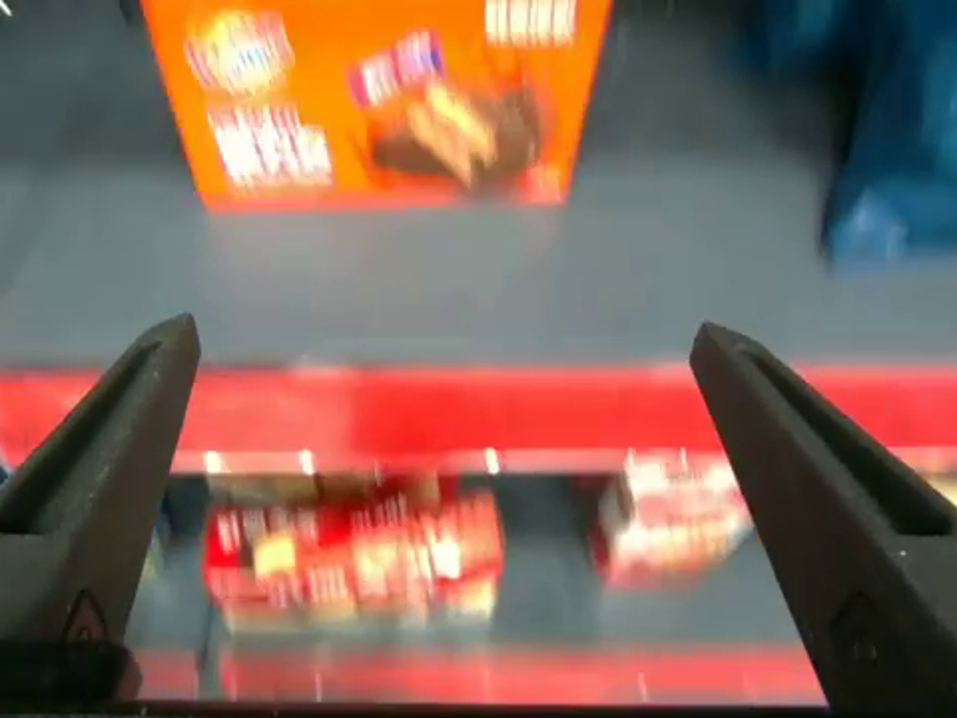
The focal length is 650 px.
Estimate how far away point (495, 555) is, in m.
0.505
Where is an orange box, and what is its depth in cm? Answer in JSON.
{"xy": [355, 102], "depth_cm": 27.0}
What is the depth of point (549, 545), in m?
0.606
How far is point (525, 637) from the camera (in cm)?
55.8
